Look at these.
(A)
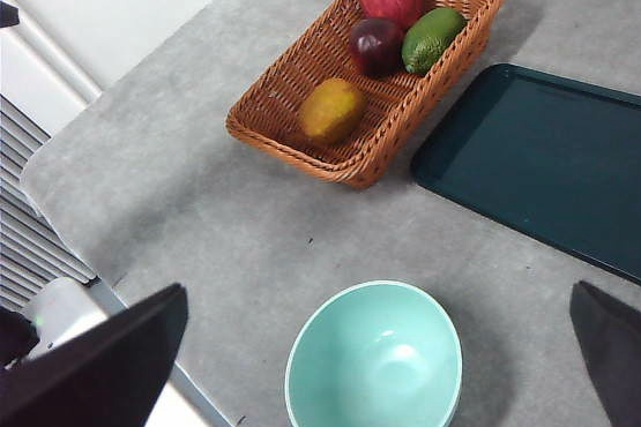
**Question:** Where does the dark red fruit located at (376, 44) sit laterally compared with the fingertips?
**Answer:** left by 0.3 cm

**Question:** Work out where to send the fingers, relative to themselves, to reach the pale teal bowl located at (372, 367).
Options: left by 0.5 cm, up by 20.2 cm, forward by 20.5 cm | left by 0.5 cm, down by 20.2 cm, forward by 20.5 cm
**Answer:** left by 0.5 cm, down by 20.2 cm, forward by 20.5 cm

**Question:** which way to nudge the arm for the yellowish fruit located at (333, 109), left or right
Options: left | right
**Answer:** left

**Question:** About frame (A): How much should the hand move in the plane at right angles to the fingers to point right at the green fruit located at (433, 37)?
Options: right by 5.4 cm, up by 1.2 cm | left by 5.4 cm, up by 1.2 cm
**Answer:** right by 5.4 cm, up by 1.2 cm

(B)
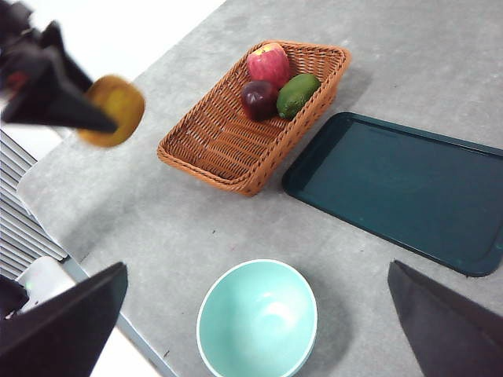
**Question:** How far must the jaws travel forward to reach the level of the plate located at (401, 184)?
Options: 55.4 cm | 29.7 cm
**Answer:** 29.7 cm

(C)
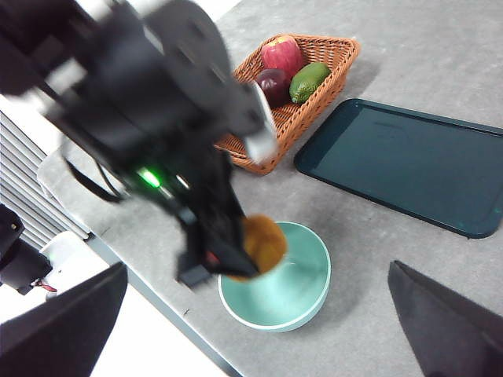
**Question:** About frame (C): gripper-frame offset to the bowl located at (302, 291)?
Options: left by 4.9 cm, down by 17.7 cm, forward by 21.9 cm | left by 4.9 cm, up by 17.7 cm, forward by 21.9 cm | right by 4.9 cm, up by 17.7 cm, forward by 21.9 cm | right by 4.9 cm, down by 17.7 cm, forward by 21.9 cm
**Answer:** right by 4.9 cm, down by 17.7 cm, forward by 21.9 cm

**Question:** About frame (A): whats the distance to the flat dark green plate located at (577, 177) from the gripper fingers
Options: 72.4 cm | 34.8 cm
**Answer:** 34.8 cm

